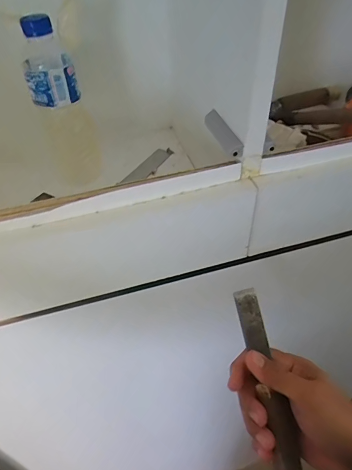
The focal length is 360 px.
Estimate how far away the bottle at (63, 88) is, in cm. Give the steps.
Opposite edges: (29, 14), (89, 183)
Physical size ~ 23.0 cm
Size in pixels = sqrt((89 - 29)**2 + (183 - 14)**2) = 179 px
Depth = focal length * physical size / size in pixels = 360 * 23.0 / 179 = 46.3 cm
